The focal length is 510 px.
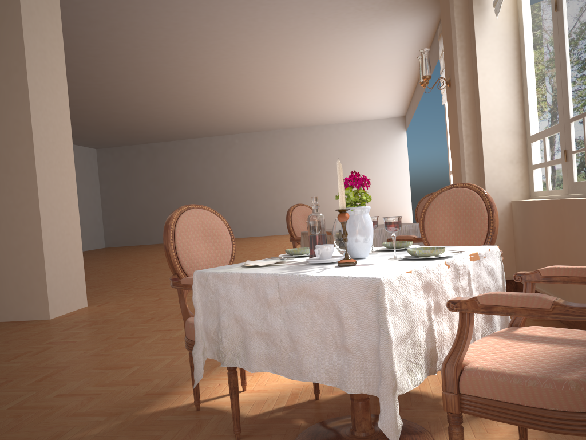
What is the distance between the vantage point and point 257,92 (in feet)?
43.1

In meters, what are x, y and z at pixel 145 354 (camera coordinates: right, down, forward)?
(-0.97, 0.84, 3.34)

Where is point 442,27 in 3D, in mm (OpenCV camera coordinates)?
(1466, -1942, 4972)

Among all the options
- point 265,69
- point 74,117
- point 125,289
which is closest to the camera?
point 125,289

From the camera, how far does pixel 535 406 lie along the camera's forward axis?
1172 millimetres

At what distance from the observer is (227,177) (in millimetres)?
19687

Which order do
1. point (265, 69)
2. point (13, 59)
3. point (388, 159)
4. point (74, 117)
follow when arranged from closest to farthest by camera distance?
point (13, 59) → point (265, 69) → point (74, 117) → point (388, 159)

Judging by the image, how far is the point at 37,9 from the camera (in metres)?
5.10

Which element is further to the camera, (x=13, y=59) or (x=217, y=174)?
(x=217, y=174)

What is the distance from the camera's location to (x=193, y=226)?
236cm

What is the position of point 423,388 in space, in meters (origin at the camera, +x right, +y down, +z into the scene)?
(0.60, 0.75, 2.33)

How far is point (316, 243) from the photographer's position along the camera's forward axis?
5.76 feet

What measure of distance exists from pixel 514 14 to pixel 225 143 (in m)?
16.1

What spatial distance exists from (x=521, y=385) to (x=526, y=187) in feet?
11.3

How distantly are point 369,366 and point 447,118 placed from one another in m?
7.75

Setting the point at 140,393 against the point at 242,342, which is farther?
the point at 140,393

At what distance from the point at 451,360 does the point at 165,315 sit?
12.2ft

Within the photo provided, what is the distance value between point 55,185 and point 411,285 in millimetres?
4738

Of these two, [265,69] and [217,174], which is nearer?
[265,69]

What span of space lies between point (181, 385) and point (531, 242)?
2.73 metres

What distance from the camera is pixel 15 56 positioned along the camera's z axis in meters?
4.88

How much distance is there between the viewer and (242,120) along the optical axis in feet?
55.3

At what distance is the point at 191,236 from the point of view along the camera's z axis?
2334mm
